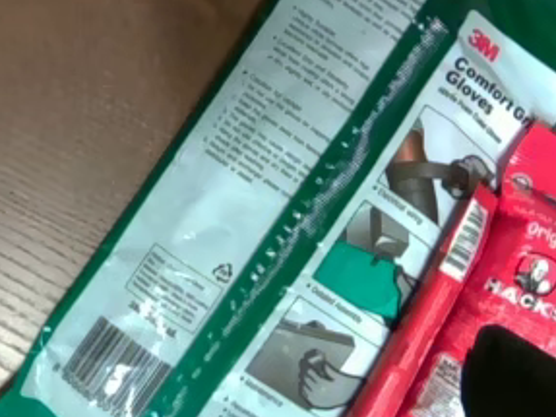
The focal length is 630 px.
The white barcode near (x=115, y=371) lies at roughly 25.8cm from the camera.
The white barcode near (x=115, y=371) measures 3.7cm across.
